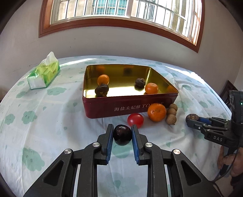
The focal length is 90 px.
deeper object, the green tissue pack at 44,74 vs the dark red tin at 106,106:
green tissue pack
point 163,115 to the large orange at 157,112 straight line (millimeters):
17
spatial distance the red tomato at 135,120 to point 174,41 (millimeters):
831
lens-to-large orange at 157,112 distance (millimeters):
180
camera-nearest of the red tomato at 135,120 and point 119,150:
point 119,150
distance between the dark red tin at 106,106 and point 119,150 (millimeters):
82
